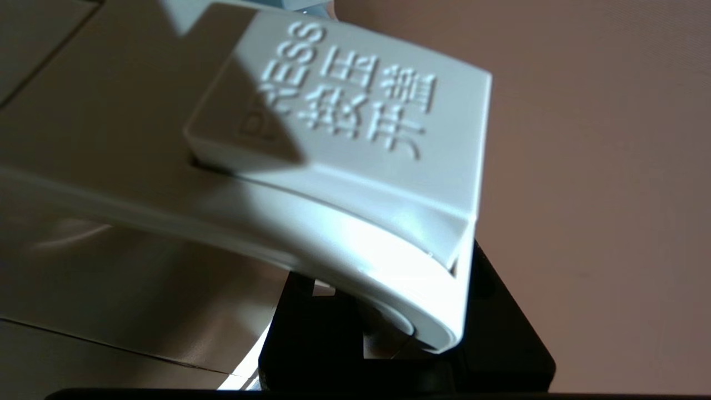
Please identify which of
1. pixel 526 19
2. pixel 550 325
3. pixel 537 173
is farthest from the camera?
pixel 550 325

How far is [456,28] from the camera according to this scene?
0.390 meters

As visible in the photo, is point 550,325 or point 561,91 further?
point 550,325

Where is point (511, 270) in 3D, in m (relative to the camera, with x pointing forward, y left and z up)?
(0.541, -0.233, -0.105)

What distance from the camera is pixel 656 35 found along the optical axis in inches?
12.09

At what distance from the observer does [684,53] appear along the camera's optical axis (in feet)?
0.999

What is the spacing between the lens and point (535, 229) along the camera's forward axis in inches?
18.79

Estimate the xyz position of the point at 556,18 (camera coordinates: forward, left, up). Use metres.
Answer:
(0.337, -0.190, 0.174)

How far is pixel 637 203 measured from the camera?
0.392 m

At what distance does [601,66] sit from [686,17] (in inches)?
2.53

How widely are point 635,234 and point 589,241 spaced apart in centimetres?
5.0

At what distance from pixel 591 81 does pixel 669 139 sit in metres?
0.092

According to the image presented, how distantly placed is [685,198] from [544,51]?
210mm

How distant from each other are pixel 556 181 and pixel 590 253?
4.56 inches

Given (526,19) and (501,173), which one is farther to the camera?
(501,173)

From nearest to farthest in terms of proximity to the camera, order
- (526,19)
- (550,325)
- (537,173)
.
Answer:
(526,19) → (537,173) → (550,325)

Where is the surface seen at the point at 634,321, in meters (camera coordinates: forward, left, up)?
(0.479, -0.376, -0.165)

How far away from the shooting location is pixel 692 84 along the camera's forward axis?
313mm

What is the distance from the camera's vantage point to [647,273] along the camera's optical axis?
430 mm

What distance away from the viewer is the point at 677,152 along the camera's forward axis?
34.6 centimetres

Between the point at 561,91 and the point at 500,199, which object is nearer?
the point at 561,91

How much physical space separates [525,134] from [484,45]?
0.365 feet

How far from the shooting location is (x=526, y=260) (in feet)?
1.687
